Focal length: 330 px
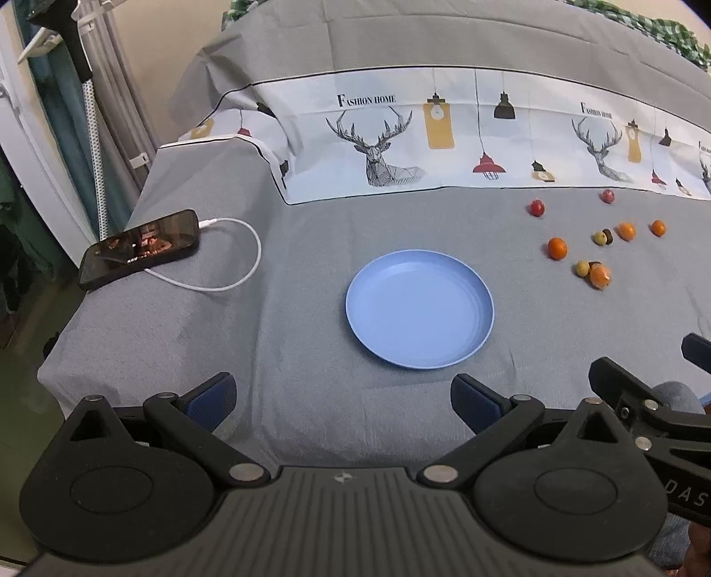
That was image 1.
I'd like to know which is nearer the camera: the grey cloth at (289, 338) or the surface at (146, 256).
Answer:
surface at (146, 256)
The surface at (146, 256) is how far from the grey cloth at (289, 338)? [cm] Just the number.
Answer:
21.3
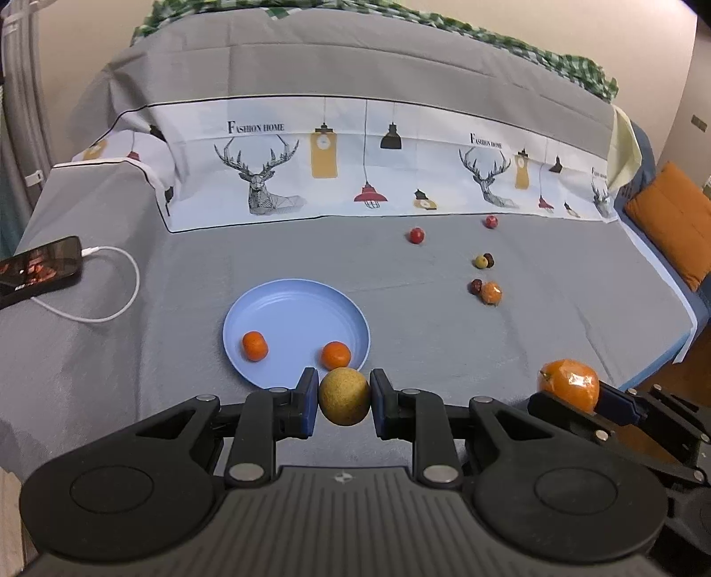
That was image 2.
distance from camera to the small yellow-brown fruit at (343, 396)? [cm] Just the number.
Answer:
12.6
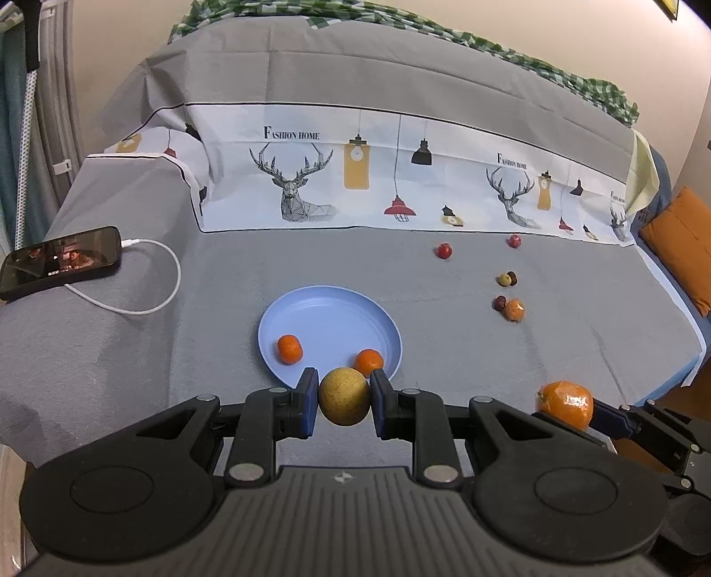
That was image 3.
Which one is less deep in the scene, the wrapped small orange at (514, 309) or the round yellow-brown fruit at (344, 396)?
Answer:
round yellow-brown fruit
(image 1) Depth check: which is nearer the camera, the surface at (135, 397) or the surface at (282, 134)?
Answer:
surface at (135, 397)
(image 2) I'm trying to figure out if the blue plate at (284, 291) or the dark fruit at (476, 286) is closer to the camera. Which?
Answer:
blue plate
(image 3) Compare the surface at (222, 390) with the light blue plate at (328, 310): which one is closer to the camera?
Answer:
surface at (222, 390)
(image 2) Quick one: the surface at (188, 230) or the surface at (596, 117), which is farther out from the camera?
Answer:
surface at (596, 117)
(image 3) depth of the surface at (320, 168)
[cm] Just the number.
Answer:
70.4
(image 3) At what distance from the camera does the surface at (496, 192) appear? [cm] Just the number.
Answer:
82.4
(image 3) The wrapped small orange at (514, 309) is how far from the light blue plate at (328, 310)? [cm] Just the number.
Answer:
33.3
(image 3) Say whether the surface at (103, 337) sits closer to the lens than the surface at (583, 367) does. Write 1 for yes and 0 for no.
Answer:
1
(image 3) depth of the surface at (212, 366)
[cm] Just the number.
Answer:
40.2
